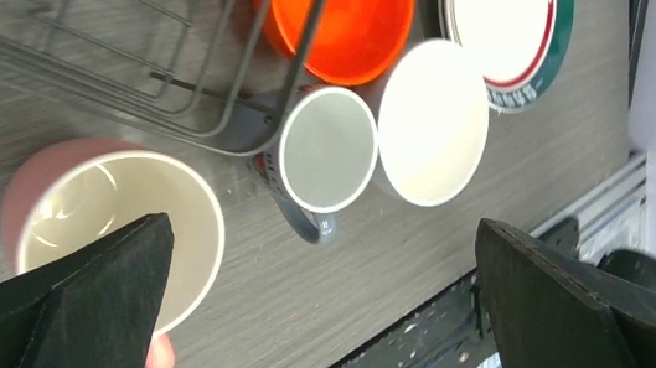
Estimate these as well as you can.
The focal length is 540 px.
A hand reaching in from which edge of the photo is less likely to knock the dish rack at (81, 6), right or left?
[a] right
[b] left
=> a
Turning the picture 90 degrees clockwise into portrait, which half would hold the dish rack at (81, 6), the top or bottom?
[a] bottom
[b] top
=> b
